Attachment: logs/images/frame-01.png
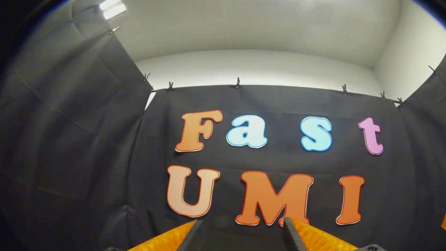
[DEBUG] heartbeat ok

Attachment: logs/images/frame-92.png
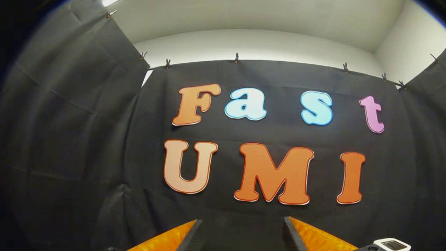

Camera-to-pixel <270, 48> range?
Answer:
174.0 cm
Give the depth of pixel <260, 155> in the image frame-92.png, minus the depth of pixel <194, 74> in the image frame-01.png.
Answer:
-140.0 cm
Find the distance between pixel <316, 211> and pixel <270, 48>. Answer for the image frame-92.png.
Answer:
191.9 cm
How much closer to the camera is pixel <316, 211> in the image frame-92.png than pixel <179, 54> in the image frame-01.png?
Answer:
199.5 cm
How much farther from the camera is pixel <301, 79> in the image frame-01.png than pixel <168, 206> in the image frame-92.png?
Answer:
100.0 cm
